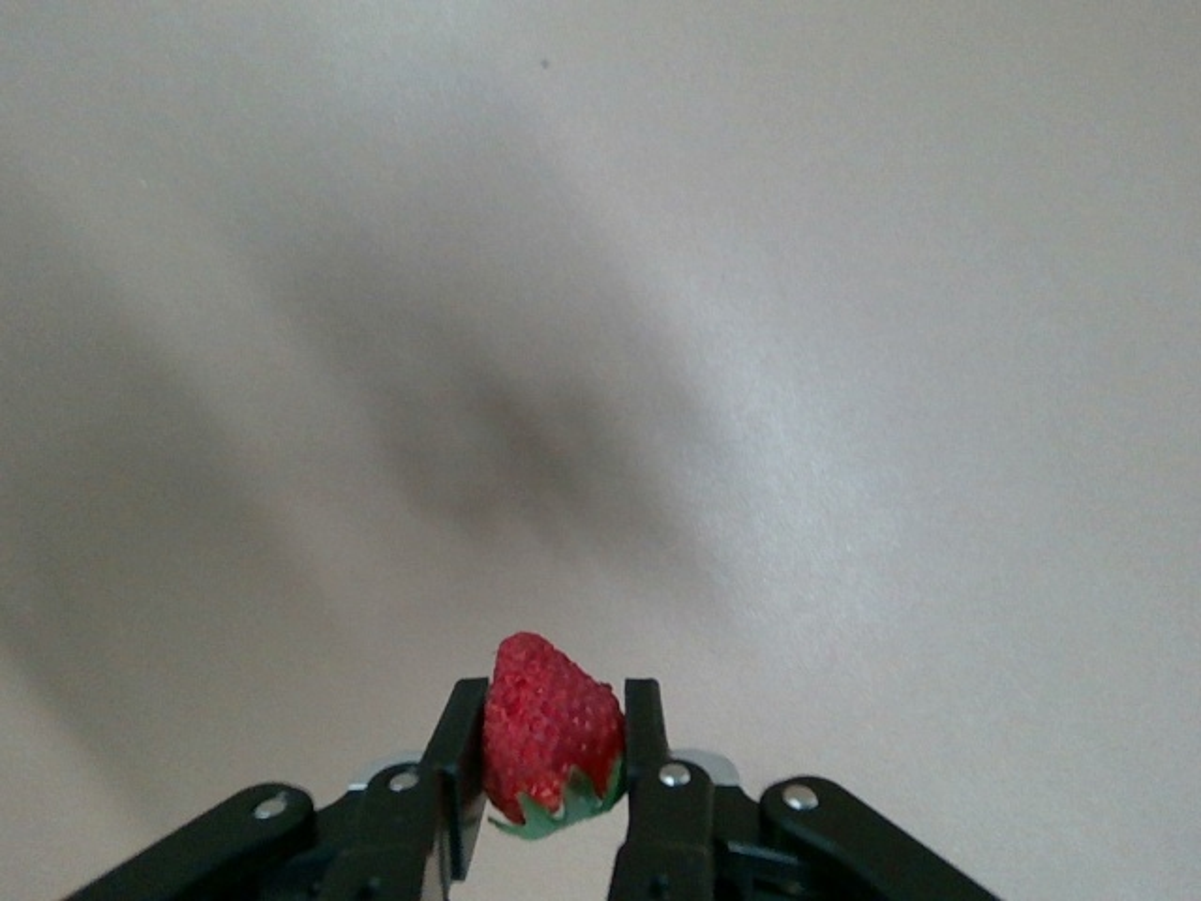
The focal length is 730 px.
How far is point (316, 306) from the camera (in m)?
0.260
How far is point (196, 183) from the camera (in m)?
0.255
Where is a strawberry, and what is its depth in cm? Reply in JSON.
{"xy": [552, 721], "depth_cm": 13.3}
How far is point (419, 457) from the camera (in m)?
0.264
